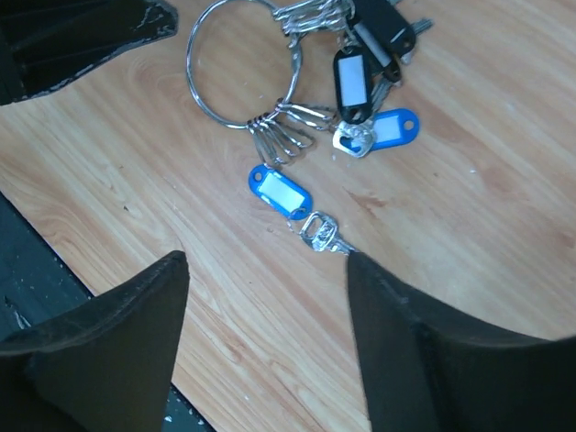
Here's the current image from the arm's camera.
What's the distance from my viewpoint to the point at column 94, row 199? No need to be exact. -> 0.31 meters
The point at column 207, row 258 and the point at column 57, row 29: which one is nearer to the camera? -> The point at column 57, row 29
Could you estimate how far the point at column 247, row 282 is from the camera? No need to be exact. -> 0.28 meters
